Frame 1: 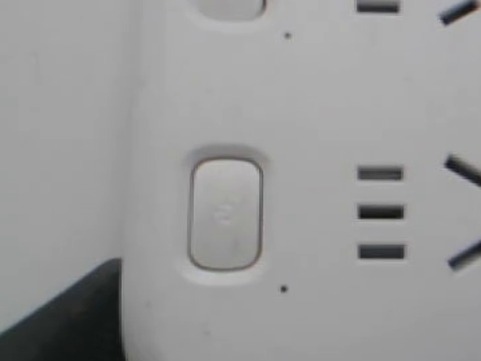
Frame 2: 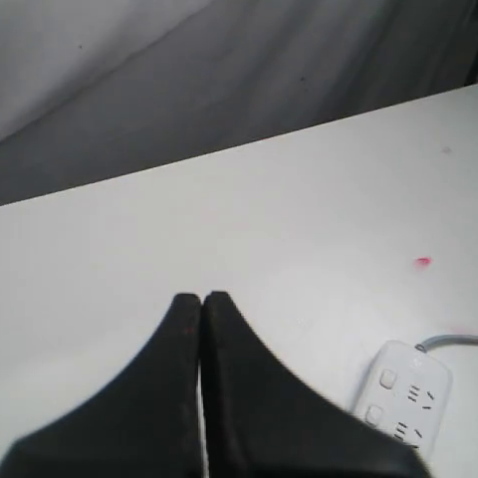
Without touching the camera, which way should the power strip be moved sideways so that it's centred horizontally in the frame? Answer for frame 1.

Left

